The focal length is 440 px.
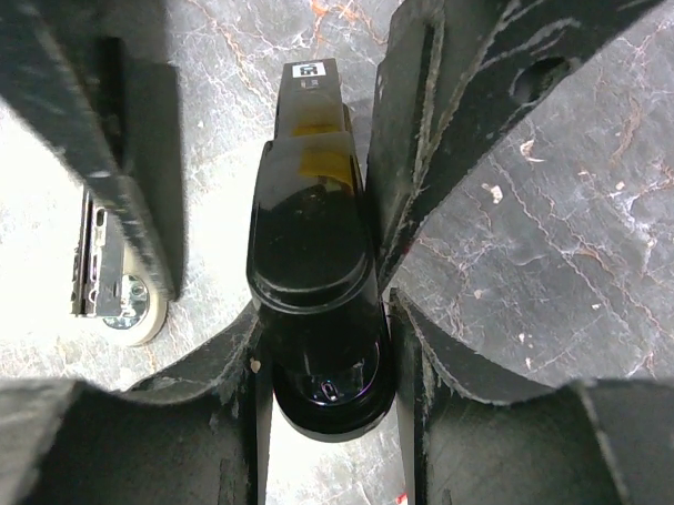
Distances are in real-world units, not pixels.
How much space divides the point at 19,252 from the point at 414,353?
0.825 feet

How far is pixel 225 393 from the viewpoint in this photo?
70mm

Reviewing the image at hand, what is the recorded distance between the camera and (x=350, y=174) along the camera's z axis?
108mm

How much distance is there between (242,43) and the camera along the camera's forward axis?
234 millimetres

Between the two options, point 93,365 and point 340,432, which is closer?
point 340,432

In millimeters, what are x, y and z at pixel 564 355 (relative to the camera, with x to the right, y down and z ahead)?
(96, 43, 180)

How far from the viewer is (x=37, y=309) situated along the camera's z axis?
0.787 ft

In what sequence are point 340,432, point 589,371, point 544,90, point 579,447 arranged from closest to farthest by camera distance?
1. point 579,447
2. point 544,90
3. point 340,432
4. point 589,371

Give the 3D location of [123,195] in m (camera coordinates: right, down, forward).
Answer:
(-0.040, -0.011, 0.081)

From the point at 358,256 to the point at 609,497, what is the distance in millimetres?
62

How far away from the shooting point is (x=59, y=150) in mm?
71

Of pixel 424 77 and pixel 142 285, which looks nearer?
pixel 424 77

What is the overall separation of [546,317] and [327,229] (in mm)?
134

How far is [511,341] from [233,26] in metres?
0.216

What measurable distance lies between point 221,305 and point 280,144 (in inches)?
4.70

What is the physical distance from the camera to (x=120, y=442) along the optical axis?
0.032m

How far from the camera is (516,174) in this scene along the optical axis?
0.638 ft

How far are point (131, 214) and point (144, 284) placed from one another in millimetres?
147

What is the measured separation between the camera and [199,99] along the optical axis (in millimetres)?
235

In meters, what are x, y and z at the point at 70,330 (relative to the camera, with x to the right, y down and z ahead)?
(-0.143, 0.042, 0.233)

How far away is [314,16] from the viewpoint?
8.94 inches

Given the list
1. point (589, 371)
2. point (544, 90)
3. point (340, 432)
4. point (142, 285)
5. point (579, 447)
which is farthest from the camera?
point (142, 285)

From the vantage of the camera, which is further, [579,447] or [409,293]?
[409,293]
